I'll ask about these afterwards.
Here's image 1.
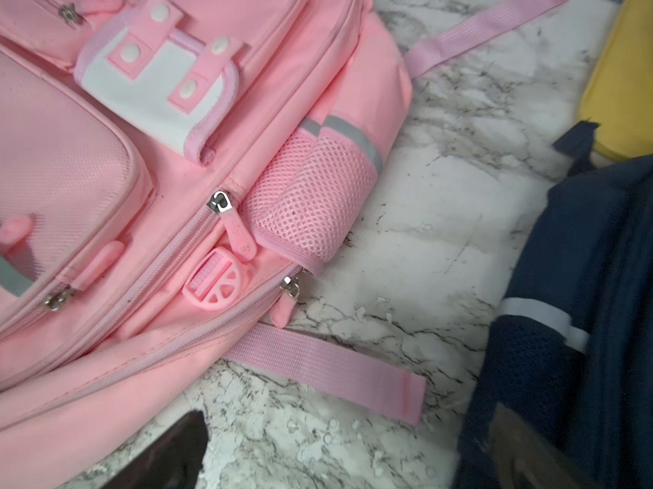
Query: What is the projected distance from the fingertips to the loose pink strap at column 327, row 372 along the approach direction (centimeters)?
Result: 7 cm.
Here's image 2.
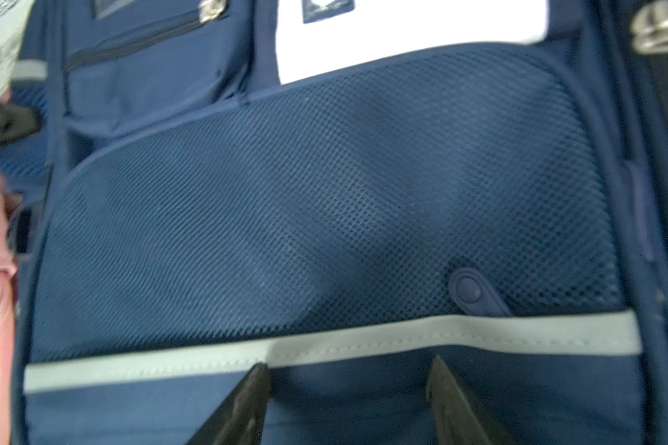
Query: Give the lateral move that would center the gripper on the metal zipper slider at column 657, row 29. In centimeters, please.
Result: Right 8 cm.
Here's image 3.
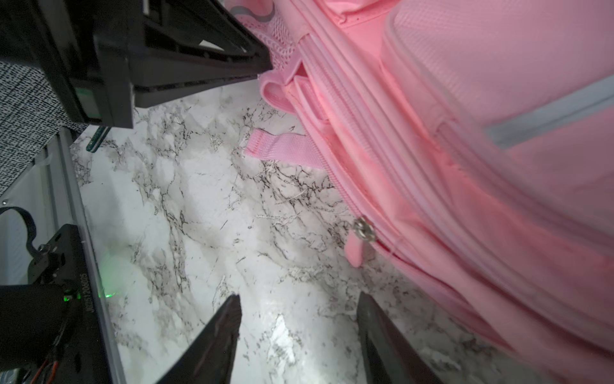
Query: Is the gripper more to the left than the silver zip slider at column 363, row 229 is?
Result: Yes.
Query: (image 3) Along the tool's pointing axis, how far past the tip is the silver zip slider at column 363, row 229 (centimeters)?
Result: 3 cm.
